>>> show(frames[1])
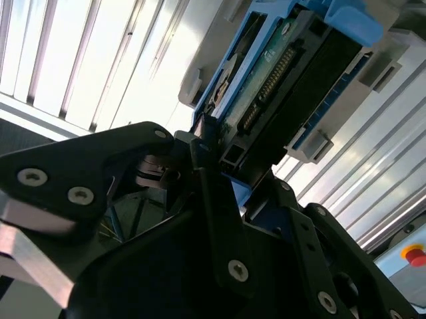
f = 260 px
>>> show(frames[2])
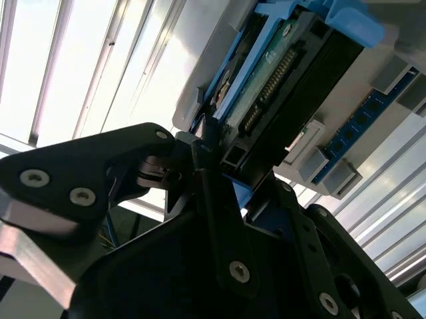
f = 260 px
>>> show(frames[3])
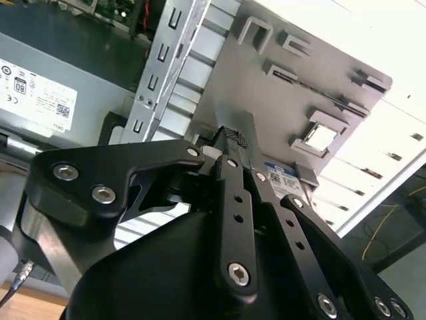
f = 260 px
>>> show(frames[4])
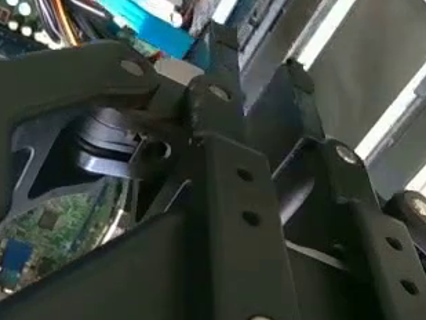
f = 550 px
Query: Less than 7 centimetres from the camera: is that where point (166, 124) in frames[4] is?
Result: No
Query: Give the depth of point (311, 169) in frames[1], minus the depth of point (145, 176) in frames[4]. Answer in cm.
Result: 27.8 centimetres
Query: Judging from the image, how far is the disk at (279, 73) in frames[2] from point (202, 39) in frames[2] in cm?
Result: 15.1 centimetres
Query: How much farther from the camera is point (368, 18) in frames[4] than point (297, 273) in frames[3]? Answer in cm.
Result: 24.3 centimetres
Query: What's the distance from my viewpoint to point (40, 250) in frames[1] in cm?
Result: 6.3 centimetres
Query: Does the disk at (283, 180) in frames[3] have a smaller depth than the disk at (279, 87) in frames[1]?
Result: No
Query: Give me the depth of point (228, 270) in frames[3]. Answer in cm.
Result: 6.6 centimetres
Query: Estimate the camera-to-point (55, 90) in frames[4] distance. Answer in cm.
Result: 9.6 centimetres
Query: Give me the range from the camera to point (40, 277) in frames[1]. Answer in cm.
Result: 6.6 centimetres
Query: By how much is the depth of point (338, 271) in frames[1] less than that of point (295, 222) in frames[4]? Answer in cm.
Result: 2.4 centimetres
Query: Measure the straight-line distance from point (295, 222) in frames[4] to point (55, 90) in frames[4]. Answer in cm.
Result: 6.1 centimetres
